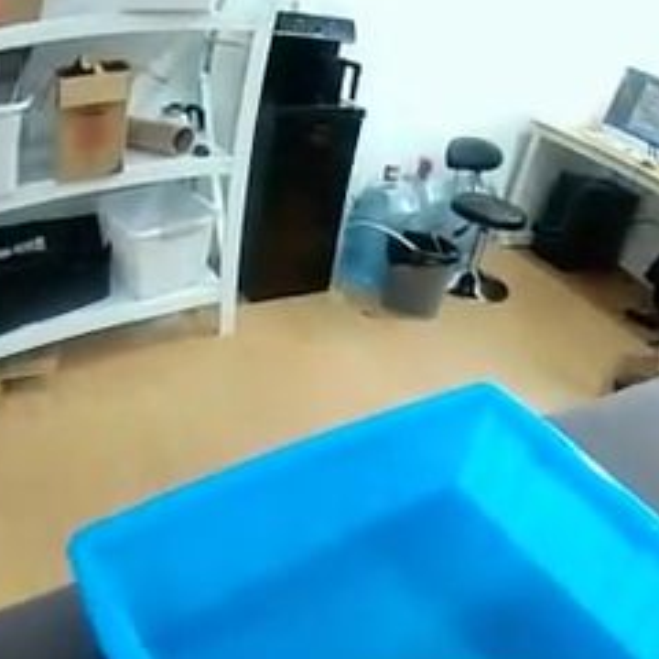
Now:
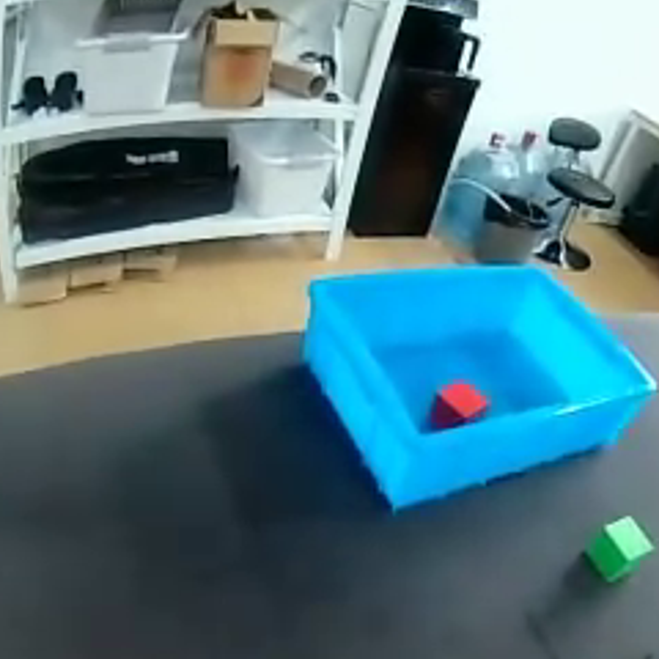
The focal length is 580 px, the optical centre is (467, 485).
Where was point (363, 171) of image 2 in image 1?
[248, 229]
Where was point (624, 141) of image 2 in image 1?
[527, 153]
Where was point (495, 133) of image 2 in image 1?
[388, 165]
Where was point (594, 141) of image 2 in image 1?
[495, 158]
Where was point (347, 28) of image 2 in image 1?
[214, 71]
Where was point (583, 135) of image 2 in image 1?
[483, 154]
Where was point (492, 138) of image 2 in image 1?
[386, 171]
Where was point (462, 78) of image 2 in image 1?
[346, 109]
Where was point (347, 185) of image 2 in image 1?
[232, 247]
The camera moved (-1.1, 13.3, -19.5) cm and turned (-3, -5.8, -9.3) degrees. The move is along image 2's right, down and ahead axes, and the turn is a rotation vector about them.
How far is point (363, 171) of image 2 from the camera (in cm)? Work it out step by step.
In image 1: (248, 229)
Lens distortion: too large to triangulate
Depth by eye ≈ 179.0 cm
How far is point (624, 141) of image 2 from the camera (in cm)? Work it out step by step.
In image 1: (527, 153)
Lens distortion: too large to triangulate
Depth by eye ≈ 239.7 cm
